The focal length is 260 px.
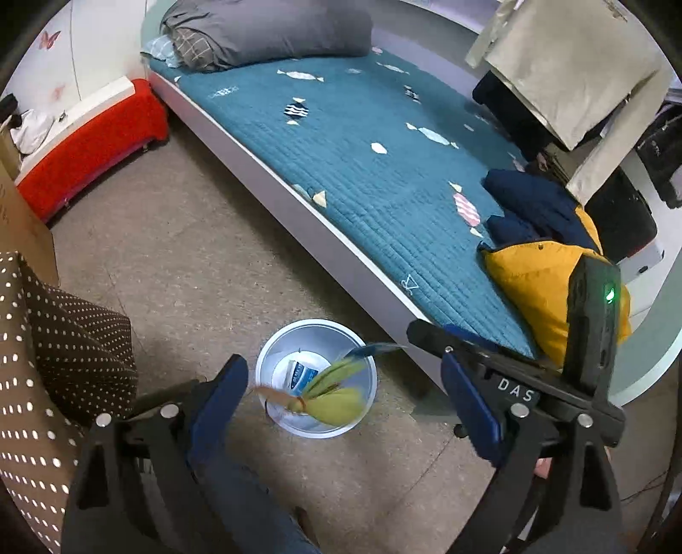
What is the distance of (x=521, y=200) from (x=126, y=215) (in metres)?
1.355

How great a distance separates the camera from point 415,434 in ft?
2.415

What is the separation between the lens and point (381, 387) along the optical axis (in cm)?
77.3

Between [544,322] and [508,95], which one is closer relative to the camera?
[544,322]

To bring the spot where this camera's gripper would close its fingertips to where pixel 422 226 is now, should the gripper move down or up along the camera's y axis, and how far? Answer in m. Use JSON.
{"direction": "up", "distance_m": 0.148}

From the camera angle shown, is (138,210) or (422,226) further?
(138,210)

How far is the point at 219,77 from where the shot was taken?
593mm

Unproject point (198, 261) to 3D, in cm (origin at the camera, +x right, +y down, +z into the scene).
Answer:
(-48.5, -7.7, 78.4)

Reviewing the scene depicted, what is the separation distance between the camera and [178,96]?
0.601 meters

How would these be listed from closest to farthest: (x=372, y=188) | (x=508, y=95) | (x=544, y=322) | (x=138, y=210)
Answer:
1. (x=544, y=322)
2. (x=372, y=188)
3. (x=508, y=95)
4. (x=138, y=210)

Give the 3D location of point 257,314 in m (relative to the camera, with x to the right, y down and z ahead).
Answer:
(-0.260, 0.092, 0.768)

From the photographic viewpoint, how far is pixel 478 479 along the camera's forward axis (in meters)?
0.701

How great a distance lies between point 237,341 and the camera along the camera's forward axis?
721 mm

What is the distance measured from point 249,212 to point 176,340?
51.8cm

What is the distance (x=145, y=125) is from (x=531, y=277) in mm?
1464

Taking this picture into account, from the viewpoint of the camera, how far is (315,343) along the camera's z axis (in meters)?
0.653

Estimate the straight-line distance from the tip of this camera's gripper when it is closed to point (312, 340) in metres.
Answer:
0.524

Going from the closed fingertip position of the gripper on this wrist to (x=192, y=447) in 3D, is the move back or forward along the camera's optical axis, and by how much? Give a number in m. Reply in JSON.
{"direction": "back", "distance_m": 0.075}

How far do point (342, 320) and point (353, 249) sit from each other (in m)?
0.406

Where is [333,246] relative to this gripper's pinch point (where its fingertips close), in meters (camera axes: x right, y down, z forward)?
(-0.017, -0.108, 0.364)

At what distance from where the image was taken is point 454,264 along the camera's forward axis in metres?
0.461

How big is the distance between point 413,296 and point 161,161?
1227 millimetres

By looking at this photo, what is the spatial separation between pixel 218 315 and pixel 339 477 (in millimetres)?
617

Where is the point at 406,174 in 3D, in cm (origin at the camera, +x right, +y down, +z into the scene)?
(14.2, -24.6, 54.2)

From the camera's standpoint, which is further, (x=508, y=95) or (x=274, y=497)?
(x=508, y=95)

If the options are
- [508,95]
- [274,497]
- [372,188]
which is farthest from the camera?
[508,95]

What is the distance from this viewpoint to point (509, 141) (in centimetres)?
87.2
